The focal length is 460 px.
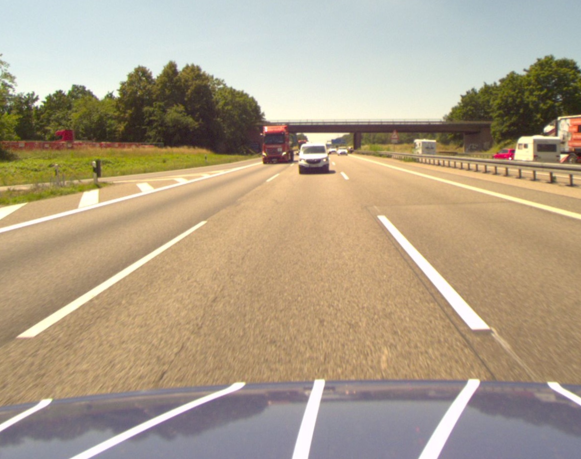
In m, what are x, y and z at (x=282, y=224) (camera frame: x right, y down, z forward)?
(-0.12, -0.16, 9.95)

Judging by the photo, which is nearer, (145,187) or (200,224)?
(200,224)

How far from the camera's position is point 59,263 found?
7.34m

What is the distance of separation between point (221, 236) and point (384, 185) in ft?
33.8

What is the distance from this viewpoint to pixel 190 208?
1301 cm

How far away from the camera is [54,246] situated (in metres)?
8.51

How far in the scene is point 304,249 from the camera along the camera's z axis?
24.8ft

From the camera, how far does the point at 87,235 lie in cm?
959

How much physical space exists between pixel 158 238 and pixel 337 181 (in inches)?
491

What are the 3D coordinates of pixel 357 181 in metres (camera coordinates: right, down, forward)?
(3.01, -2.13, 19.67)

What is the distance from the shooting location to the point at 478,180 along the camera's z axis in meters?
18.1

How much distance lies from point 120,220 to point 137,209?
5.96 ft

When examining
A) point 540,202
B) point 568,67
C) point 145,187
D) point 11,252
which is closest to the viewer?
point 11,252

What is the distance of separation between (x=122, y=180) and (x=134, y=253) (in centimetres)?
1959

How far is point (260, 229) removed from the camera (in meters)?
9.46

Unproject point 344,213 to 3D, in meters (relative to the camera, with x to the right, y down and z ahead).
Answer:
(1.33, -0.42, 10.90)

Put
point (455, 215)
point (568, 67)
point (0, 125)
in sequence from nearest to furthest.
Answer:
point (455, 215) < point (0, 125) < point (568, 67)

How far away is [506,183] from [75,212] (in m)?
14.7

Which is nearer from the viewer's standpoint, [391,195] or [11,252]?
[11,252]

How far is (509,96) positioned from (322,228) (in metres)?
78.3

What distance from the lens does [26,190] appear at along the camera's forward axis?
833 inches

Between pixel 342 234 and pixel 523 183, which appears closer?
pixel 342 234

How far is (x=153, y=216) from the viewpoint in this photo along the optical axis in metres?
11.6
